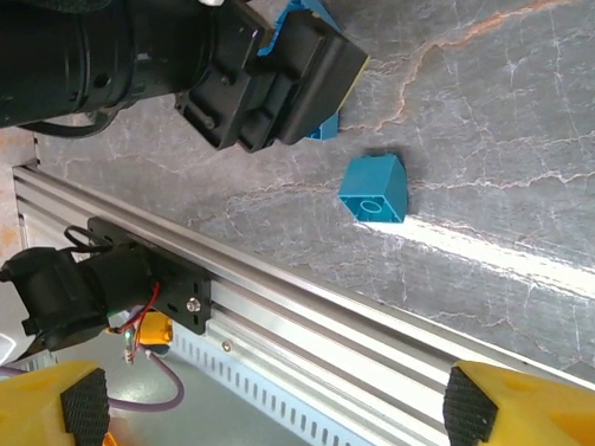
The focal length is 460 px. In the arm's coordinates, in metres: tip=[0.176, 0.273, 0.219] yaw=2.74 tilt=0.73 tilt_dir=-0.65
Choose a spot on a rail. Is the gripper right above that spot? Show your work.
Rail: pixel (364, 329)
Where the gripper would land: (531, 189)
Error right in the image ≈ -0.093 m
Error up in the image ≈ -0.120 m
Image right, in the arm's axes = (cos(yaw), sin(yaw)) = (cos(2.74), sin(2.74)) = (-0.920, 0.391)
Image up, in the arm's axes = (-sin(yaw), cos(yaw)) = (-0.391, -0.920)
Move = error right × image right + error up × image up = -0.093 × (-0.920, 0.391) + (-0.120) × (-0.391, -0.920) = (0.132, 0.074) m
Target = tip + move = (0.176, 0.273) + (0.132, 0.074) = (0.308, 0.347) m
Length of the move = √(0.132² + 0.074²) = 0.151 m
Lined up (within 0.02 m)? 0.151 ≥ 0.02, so no
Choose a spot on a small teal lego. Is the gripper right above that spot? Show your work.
Small teal lego: pixel (373, 189)
Where the gripper would land: (531, 189)
Error right in the image ≈ -0.075 m
Error up in the image ≈ -0.007 m
Image right, in the arm's axes = (cos(yaw), sin(yaw)) = (cos(2.74), sin(2.74)) = (-0.920, 0.391)
Image up, in the arm's axes = (-sin(yaw), cos(yaw)) = (-0.391, -0.920)
Move = error right × image right + error up × image up = -0.075 × (-0.920, 0.391) + (-0.007) × (-0.391, -0.920) = (0.072, -0.023) m
Target = tip + move = (0.176, 0.273) + (0.072, -0.023) = (0.248, 0.250) m
Length of the move = √(0.072² + (-0.023)²) = 0.076 m
Lined up (within 0.02 m)? 0.076 ≥ 0.02, so no
